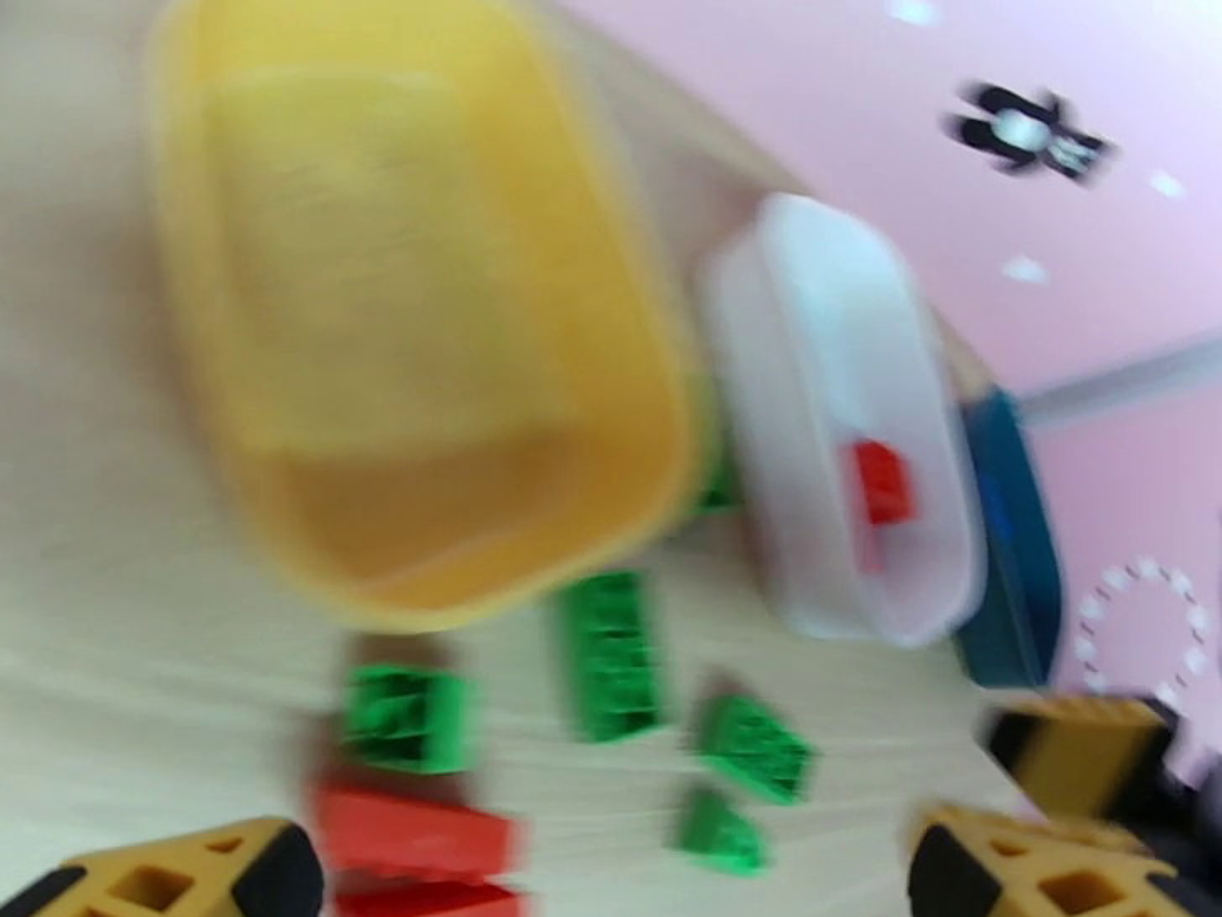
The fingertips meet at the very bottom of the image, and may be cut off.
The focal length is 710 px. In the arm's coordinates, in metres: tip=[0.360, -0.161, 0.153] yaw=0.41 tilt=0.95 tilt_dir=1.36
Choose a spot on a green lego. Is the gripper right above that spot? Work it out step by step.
Green lego: pixel (405, 721)
Where the gripper would land: (314, 762)
Offset right in the image ≈ 0.025 m
Offset up in the image ≈ 0.017 m
Image right, in the arm's axes = (cos(yaw), sin(yaw)) = (cos(0.41), sin(0.41)) = (0.917, 0.399)
Image up, in the arm's axes = (-sin(yaw), cos(yaw)) = (-0.399, 0.917)
Move = offset right × image right + offset up × image up = 0.025 × (0.917, 0.399) + 0.017 × (-0.399, 0.917) = (0.016, 0.026) m
Target = tip + move = (0.360, -0.161) + (0.016, 0.026) = (0.376, -0.135) m
Length of the move = √(0.016² + 0.026²) = 0.031 m
Lined up (within 0.02 m)? 0.031 ≥ 0.02, so no
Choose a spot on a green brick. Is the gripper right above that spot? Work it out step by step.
Green brick: pixel (606, 628)
Where the gripper would land: (314, 762)
Offset right in the image ≈ 0.105 m
Offset up in the image ≈ 0.051 m
Image right, in the arm's axes = (cos(yaw), sin(yaw)) = (cos(0.41), sin(0.41)) = (0.917, 0.399)
Image up, in the arm's axes = (-sin(yaw), cos(yaw)) = (-0.399, 0.917)
Move = offset right × image right + offset up × image up = 0.105 × (0.917, 0.399) + 0.051 × (-0.399, 0.917) = (0.076, 0.089) m
Target = tip + move = (0.360, -0.161) + (0.076, 0.089) = (0.436, -0.072) m
Length of the move = √(0.076² + 0.089²) = 0.117 m
Lined up (within 0.02 m)? 0.117 ≥ 0.02, so no
